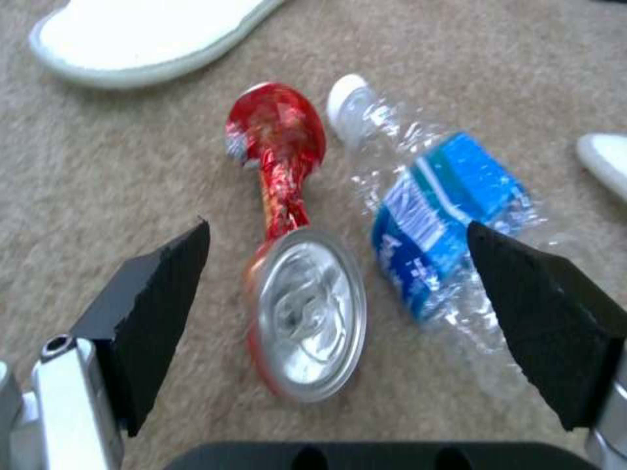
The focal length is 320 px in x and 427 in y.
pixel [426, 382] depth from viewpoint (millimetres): 155
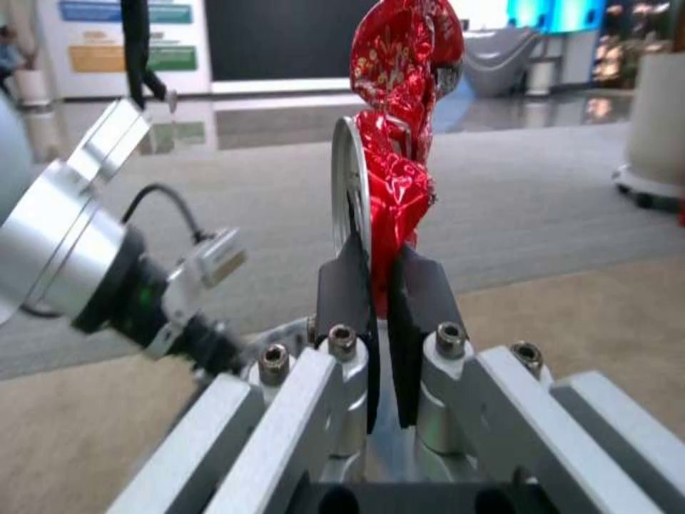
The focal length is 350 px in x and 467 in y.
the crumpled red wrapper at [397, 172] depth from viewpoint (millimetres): 124
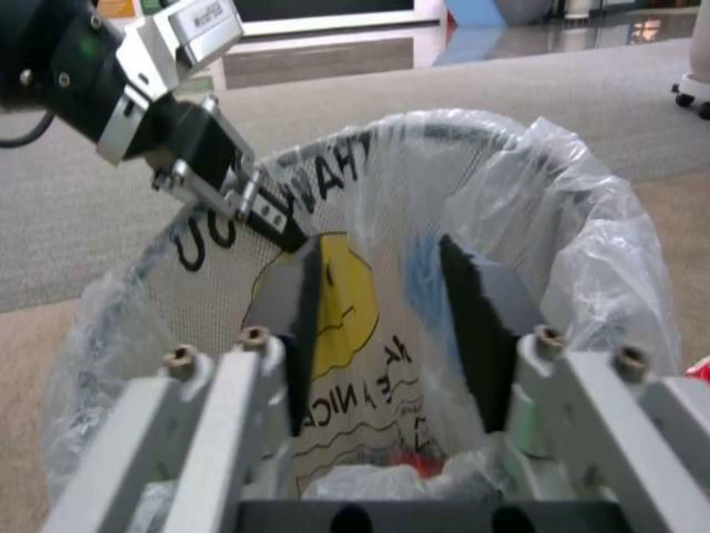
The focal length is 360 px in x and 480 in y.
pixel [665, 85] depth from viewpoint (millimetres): 1896
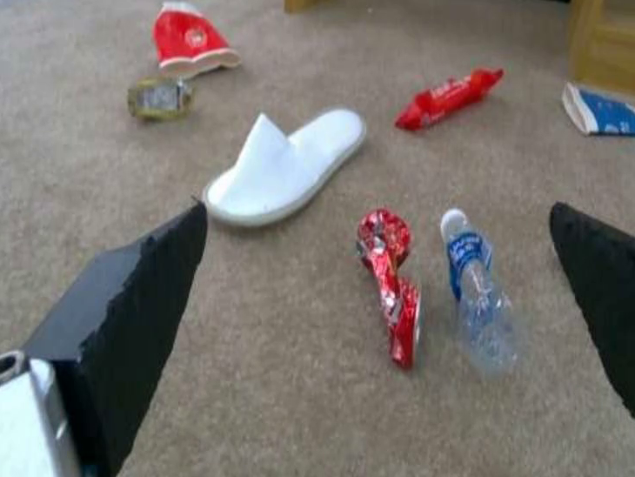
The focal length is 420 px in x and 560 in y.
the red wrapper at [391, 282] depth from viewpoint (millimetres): 375
